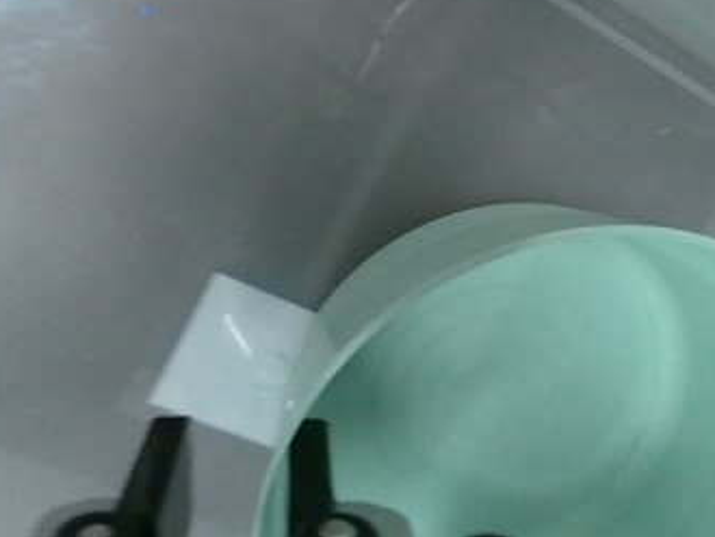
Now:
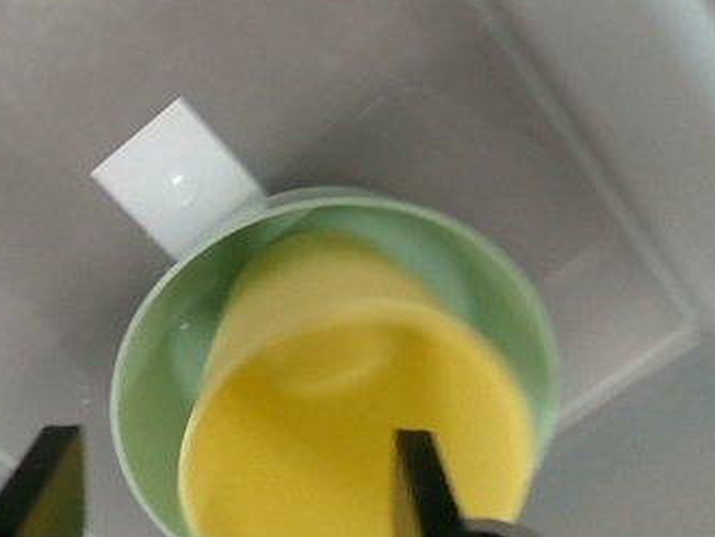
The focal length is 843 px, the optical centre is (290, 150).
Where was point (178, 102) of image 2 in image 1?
[214, 283]
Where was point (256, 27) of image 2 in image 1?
[275, 148]
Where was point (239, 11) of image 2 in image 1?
[245, 139]
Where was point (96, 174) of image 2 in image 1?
[155, 402]
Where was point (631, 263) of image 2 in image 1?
out of view
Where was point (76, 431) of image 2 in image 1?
on the gripper
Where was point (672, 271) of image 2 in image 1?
out of view
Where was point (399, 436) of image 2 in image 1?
on the gripper
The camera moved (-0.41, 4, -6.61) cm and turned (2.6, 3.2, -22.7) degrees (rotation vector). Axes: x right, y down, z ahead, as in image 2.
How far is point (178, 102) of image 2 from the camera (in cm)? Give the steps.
In image 1: (214, 283)
Lens distortion: small
With the camera's turn undone = (214, 283) rotated by (-2.6, -3.2, 22.7) degrees = (113, 273)
Shift in y = 273 − 102 = 171 px
Pixels from centre = 273 − 150 = 123 px
Depth = (focal length × move down − pixels from centre × move ahead) / shift = (843 × 4 − 123 × (-6.61)) / 171 = (3372 − (-813.03)) / 171 = 4185.03 / 171 = 24.5 cm
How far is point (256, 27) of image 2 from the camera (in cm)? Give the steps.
In image 1: (275, 148)
Lens distortion: small
With the camera's turn undone = (275, 148) rotated by (-2.6, -3.2, 22.7) degrees = (223, 170)
Shift in y = 170 − 27 = 143 px
Pixels from centre = 170 − 150 = 20 px
Depth = (focal length × move down − pixels from centre × move ahead) / shift = (843 × 4 − 20 × (-6.61)) / 143 = (3372 − (-132.2)) / 143 = 3504.2 / 143 = 24.5 cm
